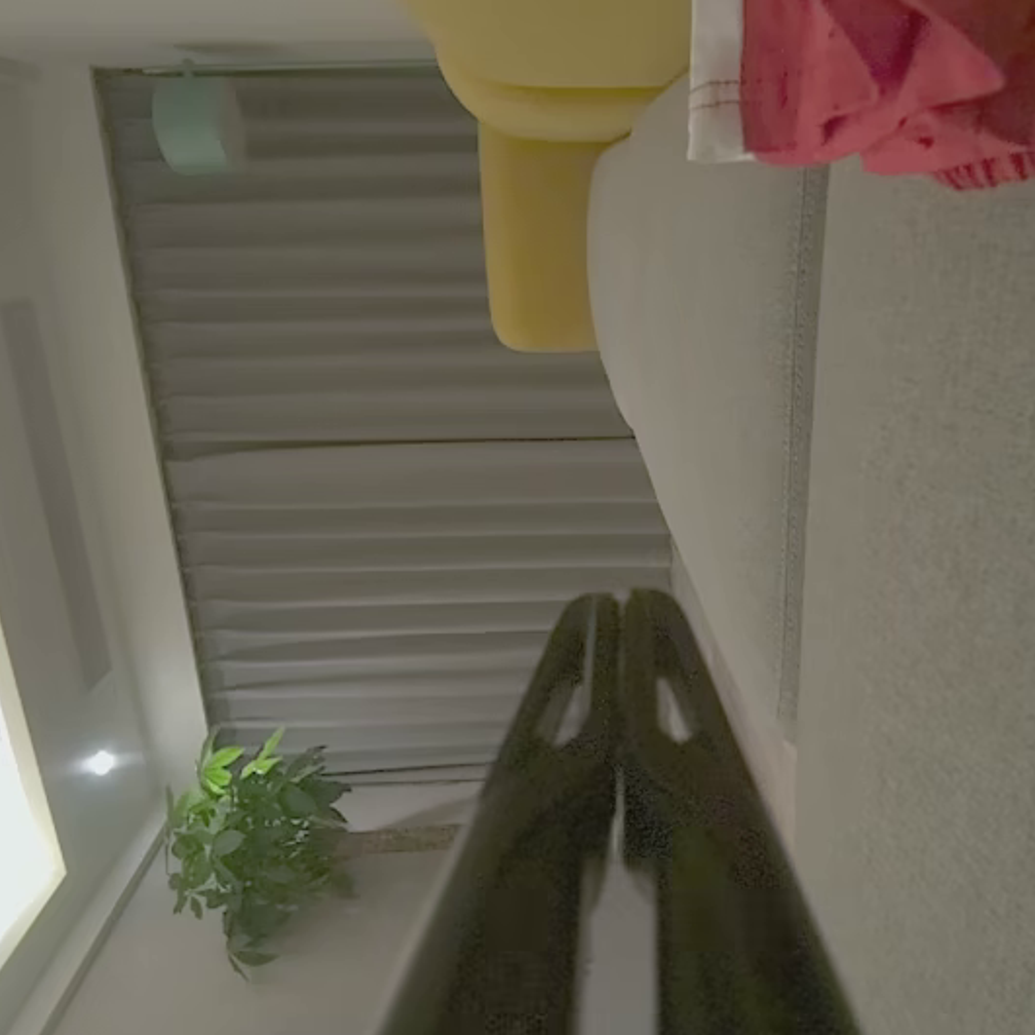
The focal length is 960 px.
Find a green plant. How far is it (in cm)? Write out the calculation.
Position in the image: (260, 825)
Endpoints: (176, 909), (328, 778)
Size in pixels = sqrt((328 - 176)^2 + (909 - 778)^2) = 201 px
Real size ≈ 71.3 cm
Depth = focal length * real size / size in pixels = 960 * 71.3 / 201 = 340.5 cm
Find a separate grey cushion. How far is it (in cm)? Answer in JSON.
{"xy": [718, 211], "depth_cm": 72.1}
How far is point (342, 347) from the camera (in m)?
3.711
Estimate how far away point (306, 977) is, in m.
3.299
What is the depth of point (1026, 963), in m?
0.226
